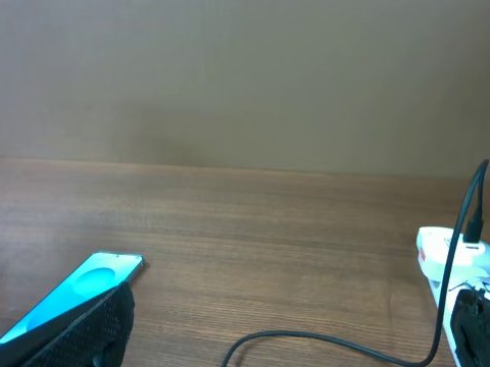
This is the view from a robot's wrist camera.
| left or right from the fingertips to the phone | left |
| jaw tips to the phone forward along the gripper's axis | 22.3 centimeters |
